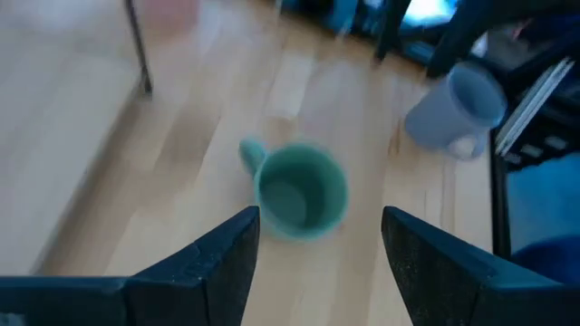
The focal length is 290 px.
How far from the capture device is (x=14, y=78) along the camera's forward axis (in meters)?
0.27

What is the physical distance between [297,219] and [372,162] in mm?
140

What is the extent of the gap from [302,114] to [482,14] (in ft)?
0.80

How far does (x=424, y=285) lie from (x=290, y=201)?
0.906 ft

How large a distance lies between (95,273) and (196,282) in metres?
0.29

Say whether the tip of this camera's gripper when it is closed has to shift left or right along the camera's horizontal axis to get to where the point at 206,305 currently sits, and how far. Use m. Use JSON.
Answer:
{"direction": "left", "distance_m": 0.027}

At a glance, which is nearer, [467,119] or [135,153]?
[135,153]

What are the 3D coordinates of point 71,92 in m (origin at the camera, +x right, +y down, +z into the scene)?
(-0.214, -0.070, 0.280)

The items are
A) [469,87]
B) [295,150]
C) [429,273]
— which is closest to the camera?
[429,273]

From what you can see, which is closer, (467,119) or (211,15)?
(467,119)

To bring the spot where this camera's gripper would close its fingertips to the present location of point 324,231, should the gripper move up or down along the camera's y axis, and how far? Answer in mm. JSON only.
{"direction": "down", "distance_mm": 38}

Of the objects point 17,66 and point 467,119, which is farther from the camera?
point 467,119

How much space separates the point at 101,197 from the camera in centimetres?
29.7

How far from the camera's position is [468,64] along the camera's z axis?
20.72 inches

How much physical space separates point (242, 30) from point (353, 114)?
20.1cm

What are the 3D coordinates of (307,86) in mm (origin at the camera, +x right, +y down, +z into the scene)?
(22, -113, 419)

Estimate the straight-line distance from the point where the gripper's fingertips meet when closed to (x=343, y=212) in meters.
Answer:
0.16

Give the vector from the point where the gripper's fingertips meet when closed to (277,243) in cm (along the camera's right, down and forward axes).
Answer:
(-2.7, 6.9, 22.4)

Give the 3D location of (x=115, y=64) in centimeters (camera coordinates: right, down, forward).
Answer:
(-18.4, -10.5, 30.2)

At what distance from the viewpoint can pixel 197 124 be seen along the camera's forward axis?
353 millimetres

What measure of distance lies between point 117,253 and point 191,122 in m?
0.16

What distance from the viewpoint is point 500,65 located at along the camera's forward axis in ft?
1.70

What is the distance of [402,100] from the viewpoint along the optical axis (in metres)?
0.46

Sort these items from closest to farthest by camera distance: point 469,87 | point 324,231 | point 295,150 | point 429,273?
point 429,273, point 324,231, point 295,150, point 469,87

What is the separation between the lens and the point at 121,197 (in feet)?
0.99

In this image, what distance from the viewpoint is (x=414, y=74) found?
0.49 meters

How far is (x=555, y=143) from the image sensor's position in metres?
0.57
